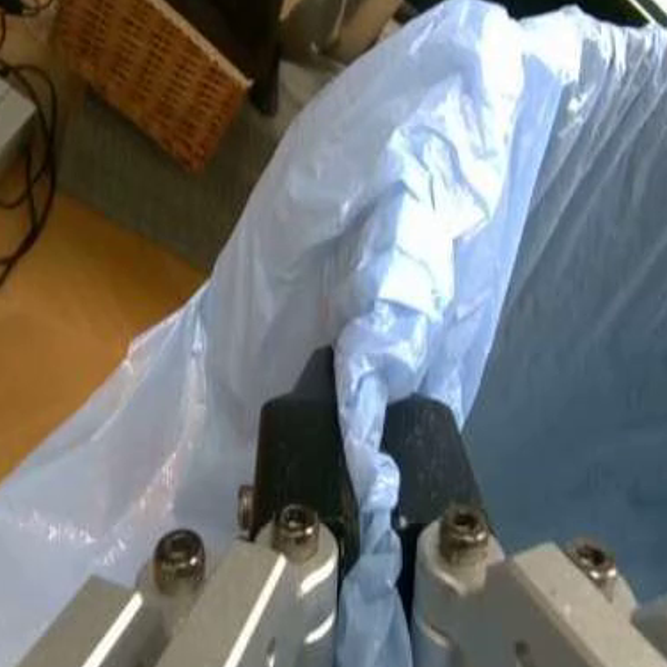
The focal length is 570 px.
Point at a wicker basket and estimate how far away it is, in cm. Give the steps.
Location: (123, 39)
Edges: (103, 98), (178, 15)
Apparent span = √((178 - 103)² + (98 - 15)²) = 112 px
Actual span ≈ 16.9 cm
Distance = focal length · actual span / apparent span = 570 · 16.9 / 112 = 86.0 cm
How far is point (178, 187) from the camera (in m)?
0.96
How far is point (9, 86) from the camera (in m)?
0.93
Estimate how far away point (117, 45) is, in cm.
85.9
